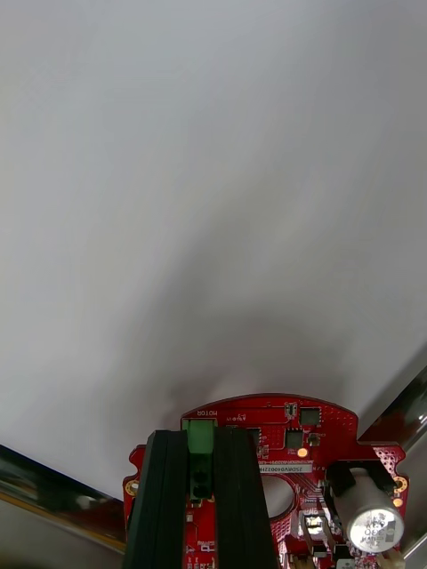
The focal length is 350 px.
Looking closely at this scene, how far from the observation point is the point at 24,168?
10.0cm

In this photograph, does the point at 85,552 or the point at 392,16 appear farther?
the point at 85,552

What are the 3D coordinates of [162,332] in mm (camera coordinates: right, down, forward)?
(-14, 19, 118)

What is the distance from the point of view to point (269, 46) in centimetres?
9.6

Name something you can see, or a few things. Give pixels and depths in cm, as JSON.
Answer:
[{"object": "round red circuit board", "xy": [297, 440], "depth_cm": 11.1}, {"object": "green connector", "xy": [202, 476], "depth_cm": 9.6}]

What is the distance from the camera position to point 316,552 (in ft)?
0.36

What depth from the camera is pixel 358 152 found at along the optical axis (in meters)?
0.11

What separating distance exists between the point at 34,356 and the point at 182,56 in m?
0.10

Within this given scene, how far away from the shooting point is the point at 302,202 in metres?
0.11

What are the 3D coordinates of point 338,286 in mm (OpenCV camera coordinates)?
(45, 4, 119)

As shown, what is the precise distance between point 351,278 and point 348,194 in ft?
0.09

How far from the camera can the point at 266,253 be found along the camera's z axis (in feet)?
0.37

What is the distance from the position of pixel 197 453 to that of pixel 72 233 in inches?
2.93

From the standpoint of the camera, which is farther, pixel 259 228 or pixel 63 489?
pixel 63 489

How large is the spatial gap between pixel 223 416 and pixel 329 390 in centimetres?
4.5

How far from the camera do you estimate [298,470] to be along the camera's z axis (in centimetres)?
11.3

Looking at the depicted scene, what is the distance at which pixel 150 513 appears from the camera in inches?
2.93
